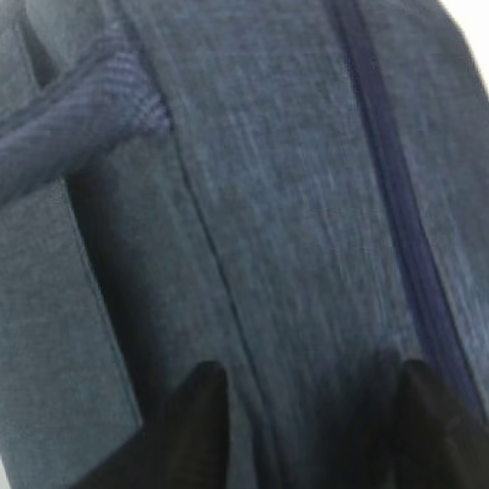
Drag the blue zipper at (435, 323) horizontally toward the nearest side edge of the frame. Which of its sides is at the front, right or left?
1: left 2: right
2: right
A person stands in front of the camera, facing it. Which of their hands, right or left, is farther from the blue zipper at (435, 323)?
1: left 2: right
2: right
